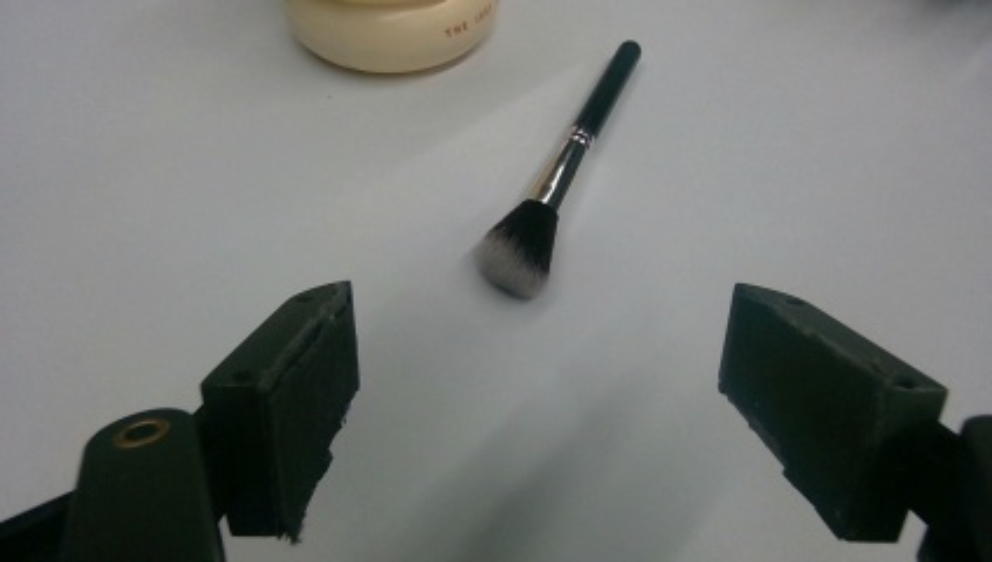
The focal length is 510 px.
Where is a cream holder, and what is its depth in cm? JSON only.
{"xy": [377, 36], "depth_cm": 21.2}
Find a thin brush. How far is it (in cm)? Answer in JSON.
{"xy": [515, 249], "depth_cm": 16.4}
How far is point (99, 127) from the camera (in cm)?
20.9
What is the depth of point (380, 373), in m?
0.154
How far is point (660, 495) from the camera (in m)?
0.138
